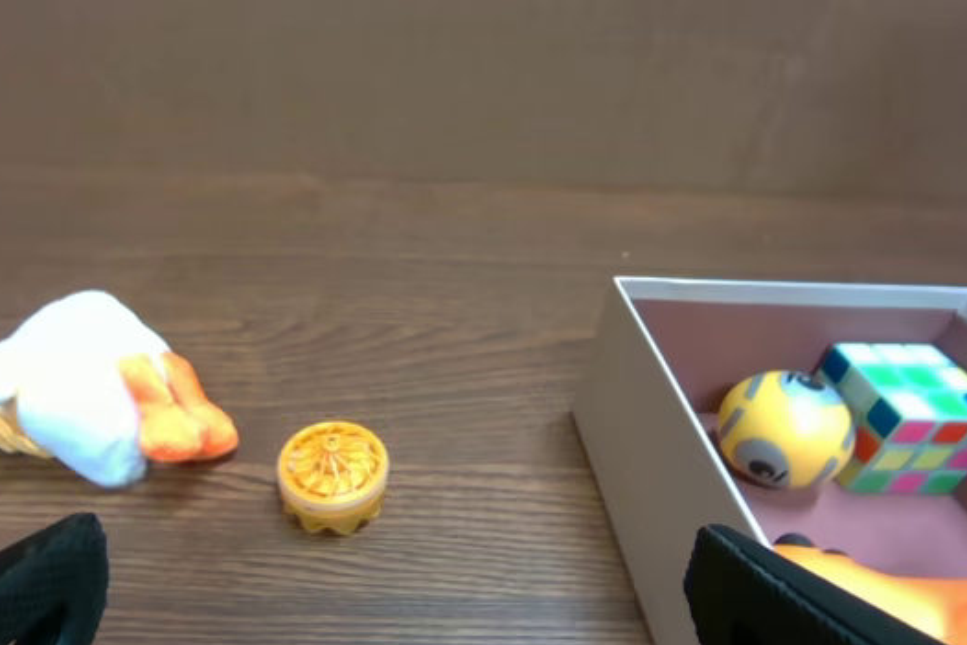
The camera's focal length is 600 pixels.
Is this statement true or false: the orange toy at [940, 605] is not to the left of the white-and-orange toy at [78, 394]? true
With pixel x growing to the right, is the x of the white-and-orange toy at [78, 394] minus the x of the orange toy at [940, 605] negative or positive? negative
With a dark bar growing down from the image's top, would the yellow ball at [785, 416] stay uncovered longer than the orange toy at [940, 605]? no
